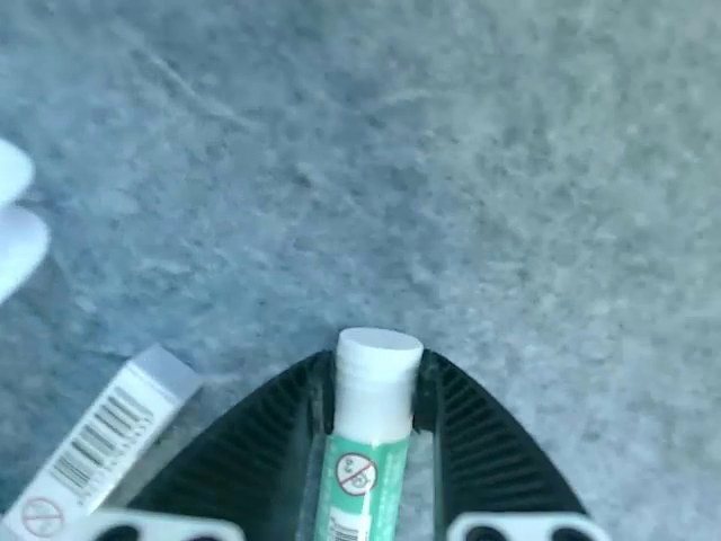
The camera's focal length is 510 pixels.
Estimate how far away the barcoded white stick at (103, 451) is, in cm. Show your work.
Actual span ≈ 1.5 cm
Endpoints: (74, 427), (127, 471)
Span in the image = √((127 − 74)² + (471 − 427)²) = 69 px
Distance = focal length × actual span ÷ span in the image = 510 × 1.5 ÷ 69 = 11.1 cm
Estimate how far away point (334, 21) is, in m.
0.12
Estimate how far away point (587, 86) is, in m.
0.12
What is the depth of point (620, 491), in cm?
13.6
